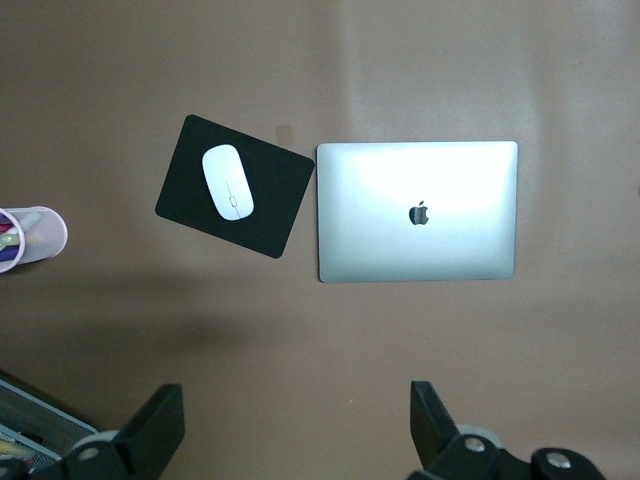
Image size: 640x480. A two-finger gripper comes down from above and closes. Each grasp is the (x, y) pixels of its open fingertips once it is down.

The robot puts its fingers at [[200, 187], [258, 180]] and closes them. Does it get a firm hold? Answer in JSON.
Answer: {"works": true}

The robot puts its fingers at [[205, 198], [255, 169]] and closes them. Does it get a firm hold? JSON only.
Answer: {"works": true}

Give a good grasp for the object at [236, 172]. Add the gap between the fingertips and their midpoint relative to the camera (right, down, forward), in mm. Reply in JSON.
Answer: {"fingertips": [[206, 191], [253, 176]], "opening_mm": 76, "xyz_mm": [-141, -91, 586]}

